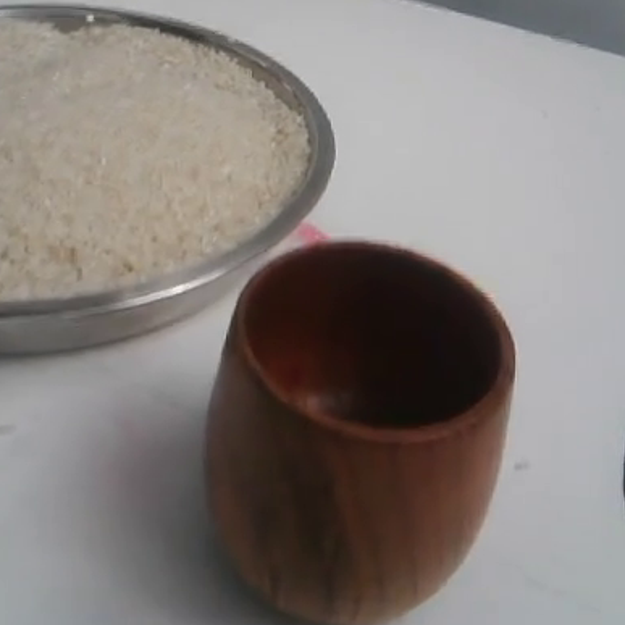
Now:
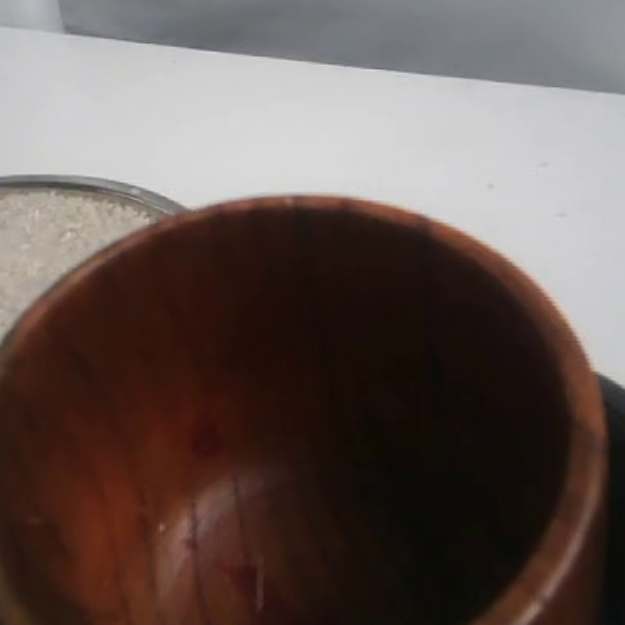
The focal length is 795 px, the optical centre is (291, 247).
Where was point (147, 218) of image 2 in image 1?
[237, 67]
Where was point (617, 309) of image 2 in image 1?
out of view
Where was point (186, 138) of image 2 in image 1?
[270, 31]
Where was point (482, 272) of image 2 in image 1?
on the gripper
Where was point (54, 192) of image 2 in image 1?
[157, 30]
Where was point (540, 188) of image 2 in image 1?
[591, 126]
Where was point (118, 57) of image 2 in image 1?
out of view
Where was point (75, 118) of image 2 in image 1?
out of view
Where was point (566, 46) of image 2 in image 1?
out of view
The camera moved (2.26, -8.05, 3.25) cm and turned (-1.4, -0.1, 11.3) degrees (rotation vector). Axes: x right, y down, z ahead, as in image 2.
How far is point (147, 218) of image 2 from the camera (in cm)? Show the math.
Same point in image 1: (237, 67)
Lens distortion: small
Without the rotation = (237, 67) rotated by (1.4, 0.1, -11.3) degrees = (202, 61)
Shift in y = 61 − 218 = -157 px
Pixels from centre = 61 − 247 = -186 px
Depth = (focal length × move down − pixels from centre × move ahead) / shift = (795 × (-8.05) − (-186) × 3.25) / (-157) = (-6399.75 − (-604.5)) / (-157) = -5795.25 / (-157) = 36.9 cm
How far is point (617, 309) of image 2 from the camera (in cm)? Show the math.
Same point in image 1: out of view, so can't triangulate
Depth by eye ≈ 34.5 cm
